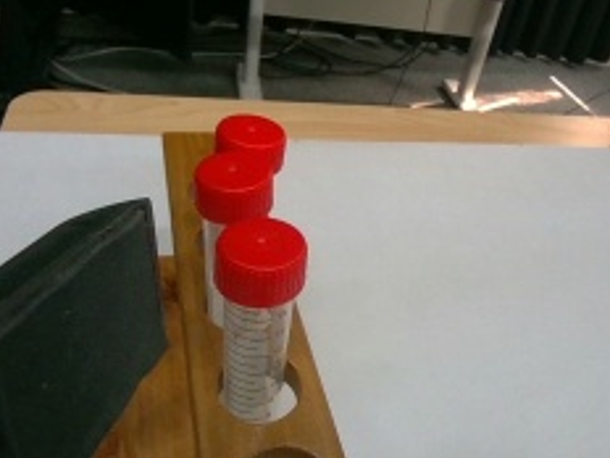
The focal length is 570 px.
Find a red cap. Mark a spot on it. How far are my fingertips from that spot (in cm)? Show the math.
Where the fingertips would meet: pixel (435, 239), depth ≈ 11.4 cm
Red cap: pixel (261, 243), depth ≈ 13.0 cm
Forward = object depth - fingertip depth = 13.0 - 11.4 = 1.6 cm
Right of the fingertips ≈ -3.8 cm
Down from the fingertips ≈ 0.2 cm
Straight-line distance = √(forward² + right² + down²) = √(1.6² + (-3.8)² + 0.2²) = 4.1 cm
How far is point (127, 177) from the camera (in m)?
0.35
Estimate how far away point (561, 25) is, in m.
2.48
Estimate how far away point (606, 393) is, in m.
0.29
